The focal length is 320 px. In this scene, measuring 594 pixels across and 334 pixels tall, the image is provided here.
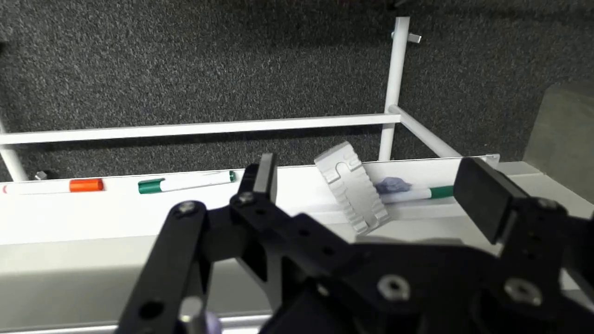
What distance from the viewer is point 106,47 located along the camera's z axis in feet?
3.324

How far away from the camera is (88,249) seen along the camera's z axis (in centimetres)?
85.3

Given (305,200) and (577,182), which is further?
(577,182)

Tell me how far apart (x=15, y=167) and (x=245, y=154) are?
76.5 cm

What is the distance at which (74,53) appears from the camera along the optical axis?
1016mm

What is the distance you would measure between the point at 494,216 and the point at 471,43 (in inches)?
45.49

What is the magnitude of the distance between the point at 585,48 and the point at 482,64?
0.360 meters

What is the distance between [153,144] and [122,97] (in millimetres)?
189

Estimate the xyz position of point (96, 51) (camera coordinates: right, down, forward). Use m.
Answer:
(-0.626, -0.368, 1.018)

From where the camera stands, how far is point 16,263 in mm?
807

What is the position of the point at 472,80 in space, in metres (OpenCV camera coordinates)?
(0.641, -0.304, 1.130)

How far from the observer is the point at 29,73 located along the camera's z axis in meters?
1.034

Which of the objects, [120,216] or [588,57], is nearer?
[120,216]

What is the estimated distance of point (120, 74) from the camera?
1.051 meters

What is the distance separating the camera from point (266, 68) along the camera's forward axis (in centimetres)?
106.9

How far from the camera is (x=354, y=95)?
1125 millimetres

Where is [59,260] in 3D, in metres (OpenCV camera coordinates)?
(-0.601, 0.243, 0.820)

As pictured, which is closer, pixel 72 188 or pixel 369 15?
pixel 72 188

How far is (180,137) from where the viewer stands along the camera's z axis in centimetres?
115.6

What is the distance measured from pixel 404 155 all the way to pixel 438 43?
1.345ft

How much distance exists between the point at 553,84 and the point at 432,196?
1.027 m
